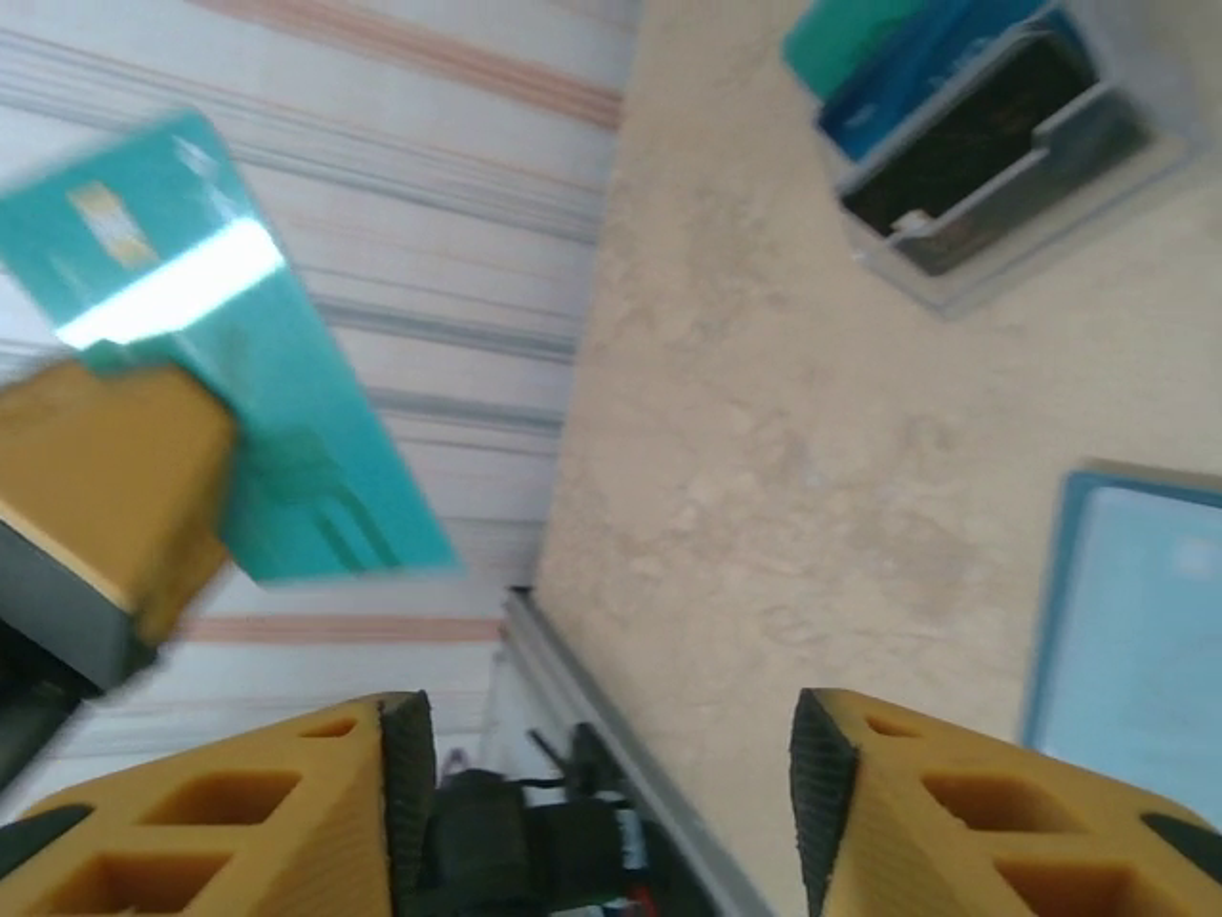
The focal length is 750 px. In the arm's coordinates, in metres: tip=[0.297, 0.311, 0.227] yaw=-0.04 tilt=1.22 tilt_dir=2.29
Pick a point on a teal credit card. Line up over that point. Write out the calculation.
Teal credit card: pixel (142, 243)
Going straight down, the gripper lands: right of the image
Error right in the image: about -0.035 m
Error up in the image: about 0.069 m
Image right, in the arm's axes = (cos(yaw), sin(yaw)) = (cos(-0.04), sin(-0.04)) = (0.999, -0.040)
Image up, in the arm's axes = (-sin(yaw), cos(yaw)) = (0.040, 0.999)
Move = error right * image right + error up * image up = -0.035 * (0.999, -0.040) + 0.069 * (0.040, 0.999) = (-0.032, 0.070) m
New position = tip + move = (0.297, 0.311) + (-0.032, 0.070) = (0.265, 0.381) m
Length of the move = sqrt((-0.032)^2 + 0.070^2) = 0.077 m
Lined up before the move (within 0.02 m)? 0.077 >= 0.02, so no
